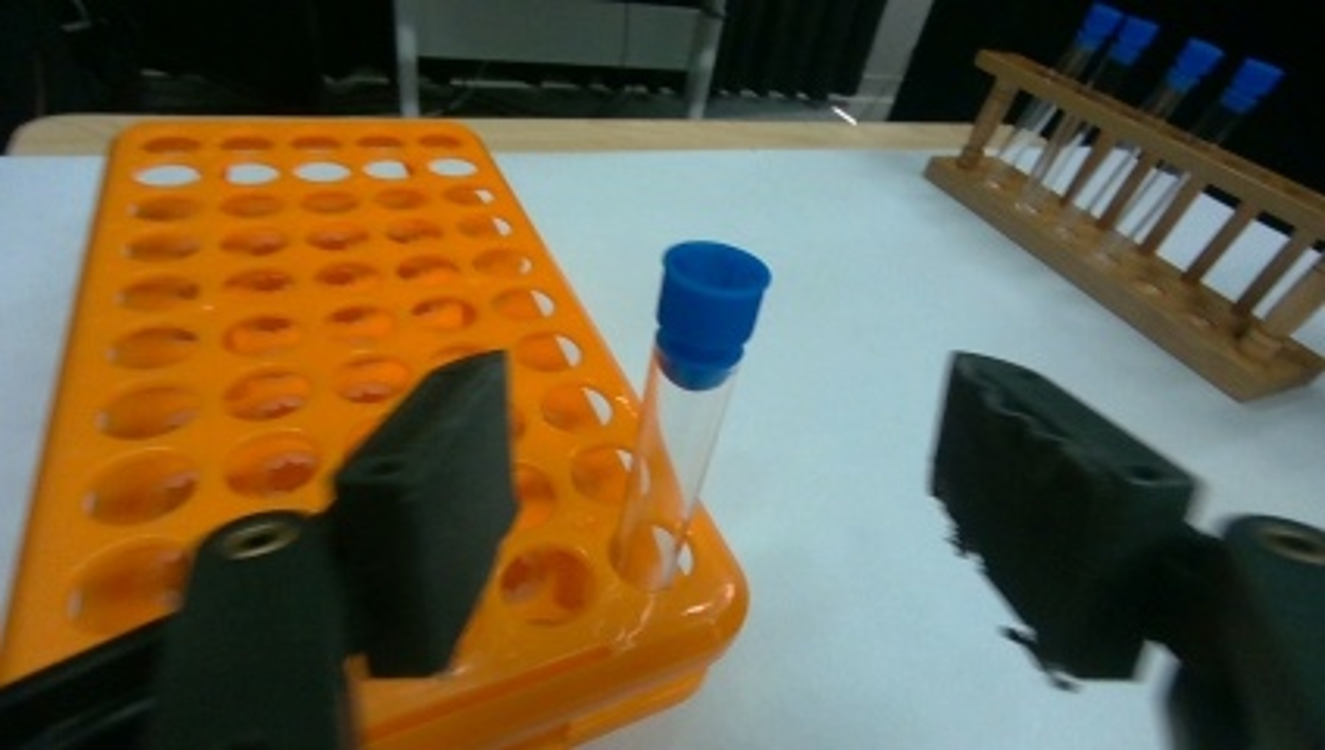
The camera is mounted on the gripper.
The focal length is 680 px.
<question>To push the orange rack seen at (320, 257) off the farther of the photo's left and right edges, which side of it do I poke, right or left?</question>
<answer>Left</answer>
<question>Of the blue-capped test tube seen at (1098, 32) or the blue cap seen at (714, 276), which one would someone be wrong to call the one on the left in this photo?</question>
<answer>The blue-capped test tube</answer>
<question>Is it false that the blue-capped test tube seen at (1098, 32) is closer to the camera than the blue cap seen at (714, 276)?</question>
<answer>Yes</answer>
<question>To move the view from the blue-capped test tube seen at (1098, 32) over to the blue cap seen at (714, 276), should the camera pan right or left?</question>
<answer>Left</answer>
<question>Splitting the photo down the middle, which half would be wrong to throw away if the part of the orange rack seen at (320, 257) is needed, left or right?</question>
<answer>Left</answer>
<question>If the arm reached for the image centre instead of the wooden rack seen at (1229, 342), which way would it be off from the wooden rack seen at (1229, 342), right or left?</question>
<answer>Left</answer>
